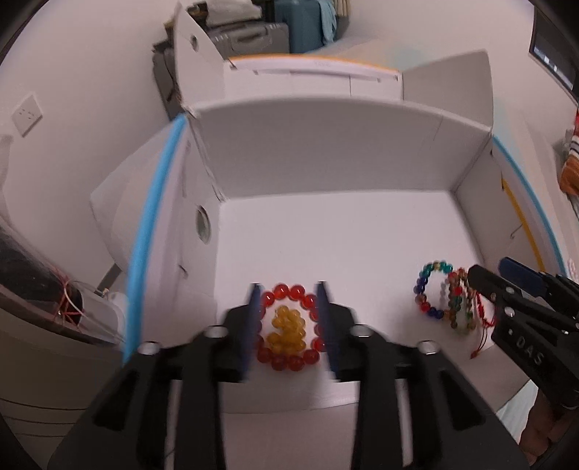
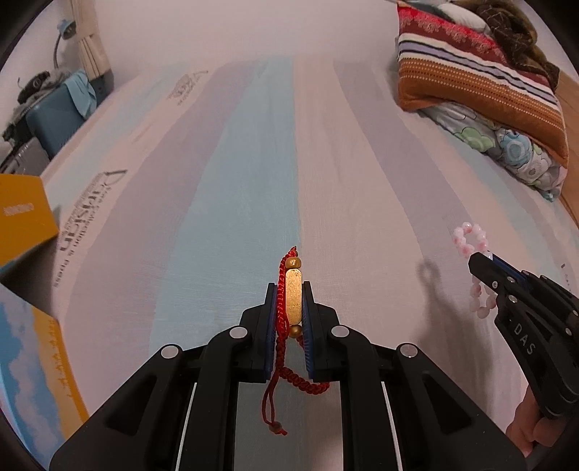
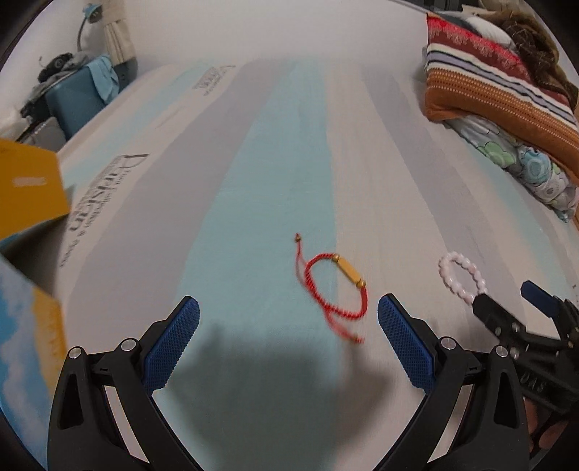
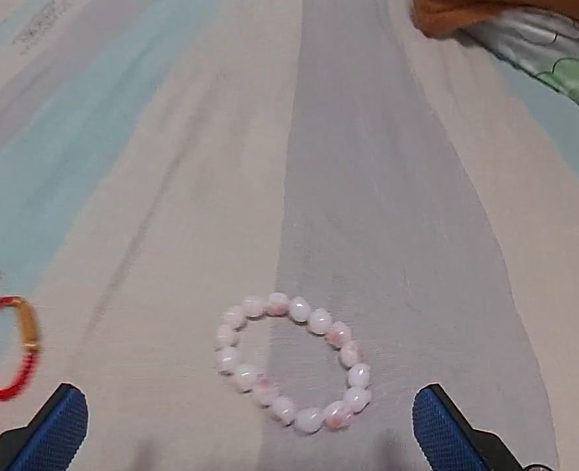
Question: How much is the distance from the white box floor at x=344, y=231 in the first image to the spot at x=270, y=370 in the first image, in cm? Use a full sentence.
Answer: The real-world distance between the white box floor at x=344, y=231 in the first image and the spot at x=270, y=370 in the first image is approximately 15.4 cm.

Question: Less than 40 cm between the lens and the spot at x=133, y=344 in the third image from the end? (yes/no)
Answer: yes

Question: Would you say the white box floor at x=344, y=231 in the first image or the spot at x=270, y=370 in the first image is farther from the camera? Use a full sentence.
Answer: As for the white box floor at x=344, y=231 in the first image and the spot at x=270, y=370 in the first image, the farther away is the white box floor at x=344, y=231 in the first image.

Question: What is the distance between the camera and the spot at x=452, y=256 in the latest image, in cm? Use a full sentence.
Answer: The spot at x=452, y=256 in the latest image lies at roughly 23.9 cm from the camera.

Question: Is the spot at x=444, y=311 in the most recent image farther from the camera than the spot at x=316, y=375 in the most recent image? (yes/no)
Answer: yes

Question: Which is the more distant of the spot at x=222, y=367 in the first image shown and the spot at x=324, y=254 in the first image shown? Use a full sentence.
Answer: Of the two, the spot at x=222, y=367 in the first image shown and the spot at x=324, y=254 in the first image shown, the farther is the spot at x=324, y=254 in the first image shown.

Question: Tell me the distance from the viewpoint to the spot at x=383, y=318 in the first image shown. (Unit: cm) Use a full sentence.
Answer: Measured from the camera, the spot at x=383, y=318 in the first image shown is 18.4 cm away.

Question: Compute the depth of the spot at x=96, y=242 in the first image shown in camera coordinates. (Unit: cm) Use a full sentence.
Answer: The camera depth at the spot at x=96, y=242 in the first image shown is 62.3 cm.

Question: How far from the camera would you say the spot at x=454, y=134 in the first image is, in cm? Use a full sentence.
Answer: The distance from the camera to the spot at x=454, y=134 in the first image is 17.9 cm.

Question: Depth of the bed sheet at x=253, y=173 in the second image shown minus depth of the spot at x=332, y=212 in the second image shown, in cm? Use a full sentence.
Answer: Relative to the camera, the bed sheet at x=253, y=173 in the second image shown is deeper than the spot at x=332, y=212 in the second image shown by 4.3 cm.

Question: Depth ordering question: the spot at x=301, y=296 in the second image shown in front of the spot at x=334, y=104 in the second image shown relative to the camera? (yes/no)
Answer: yes

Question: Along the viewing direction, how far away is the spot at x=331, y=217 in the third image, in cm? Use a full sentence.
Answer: The z-distance from the camera to the spot at x=331, y=217 in the third image is 25.0 cm.

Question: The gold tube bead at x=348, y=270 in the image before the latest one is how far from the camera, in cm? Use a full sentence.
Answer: The picture puts the gold tube bead at x=348, y=270 in the image before the latest one at a depth of 20.3 cm.

